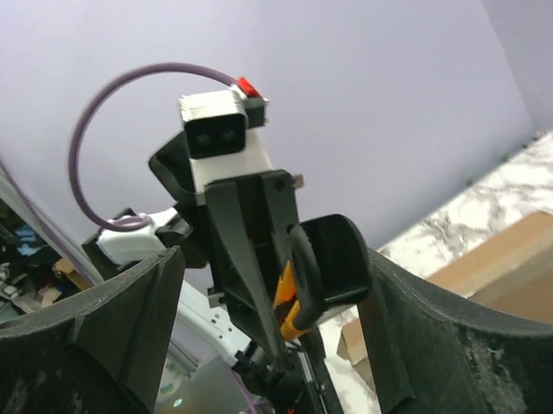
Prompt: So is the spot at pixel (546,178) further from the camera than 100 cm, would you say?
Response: no

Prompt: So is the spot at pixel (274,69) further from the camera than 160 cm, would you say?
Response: no

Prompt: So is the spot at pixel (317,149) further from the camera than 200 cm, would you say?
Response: no

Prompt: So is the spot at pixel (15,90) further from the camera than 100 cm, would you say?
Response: no

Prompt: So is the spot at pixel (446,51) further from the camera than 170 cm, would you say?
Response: no

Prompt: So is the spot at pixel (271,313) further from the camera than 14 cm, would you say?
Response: yes

